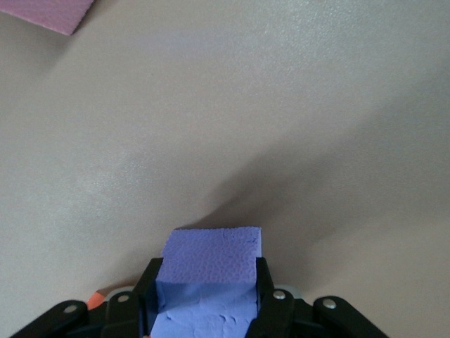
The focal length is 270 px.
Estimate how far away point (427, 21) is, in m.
0.14
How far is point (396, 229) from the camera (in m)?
0.17
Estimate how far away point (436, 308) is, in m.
0.18
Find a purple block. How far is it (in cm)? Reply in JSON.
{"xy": [207, 276], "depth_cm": 13.4}
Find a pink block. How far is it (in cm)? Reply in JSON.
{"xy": [60, 15], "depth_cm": 14.3}
